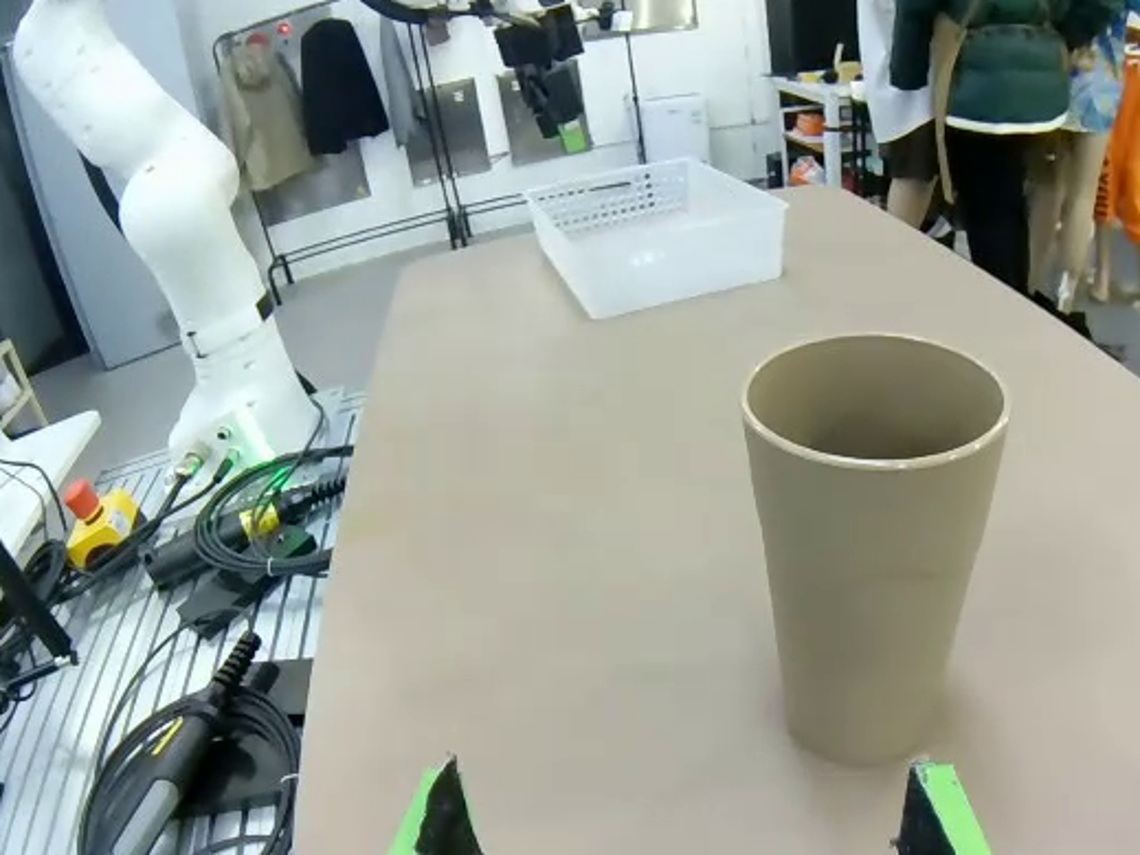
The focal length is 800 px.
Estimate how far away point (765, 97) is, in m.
3.753
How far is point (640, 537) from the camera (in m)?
0.456
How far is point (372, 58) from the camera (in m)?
3.187
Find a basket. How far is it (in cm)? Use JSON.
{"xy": [666, 238], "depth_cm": 66.8}
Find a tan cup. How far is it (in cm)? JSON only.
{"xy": [877, 434], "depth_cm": 29.0}
